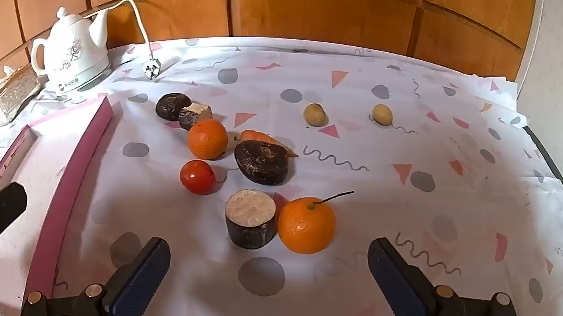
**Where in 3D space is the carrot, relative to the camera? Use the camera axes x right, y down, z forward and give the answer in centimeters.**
(-1.9, -3.2, 23.6)

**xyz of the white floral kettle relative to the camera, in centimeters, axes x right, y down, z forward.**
(-37.5, -21.4, 32.9)

